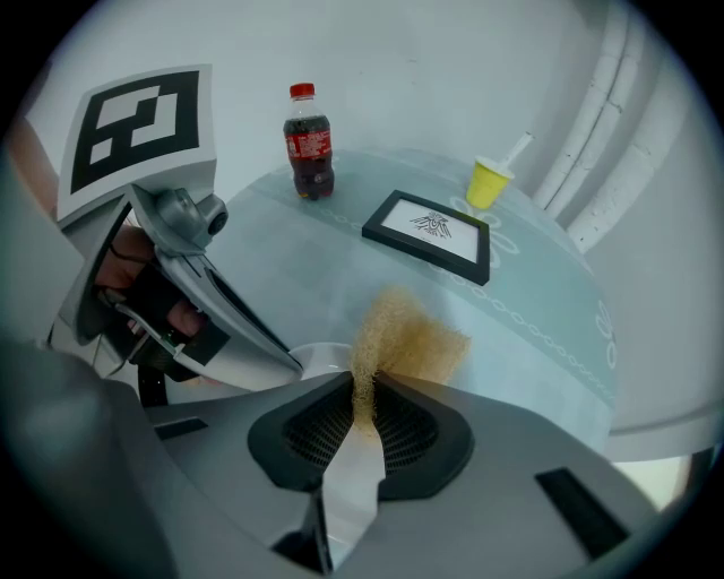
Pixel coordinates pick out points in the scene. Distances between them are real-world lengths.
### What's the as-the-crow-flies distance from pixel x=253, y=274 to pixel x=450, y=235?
239 millimeters

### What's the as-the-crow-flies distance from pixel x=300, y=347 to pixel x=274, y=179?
351 millimeters

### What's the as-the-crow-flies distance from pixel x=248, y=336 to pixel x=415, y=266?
165 millimeters

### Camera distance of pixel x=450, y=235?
197 millimeters

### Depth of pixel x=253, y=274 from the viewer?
170 millimeters

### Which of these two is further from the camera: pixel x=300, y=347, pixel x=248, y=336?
pixel x=300, y=347

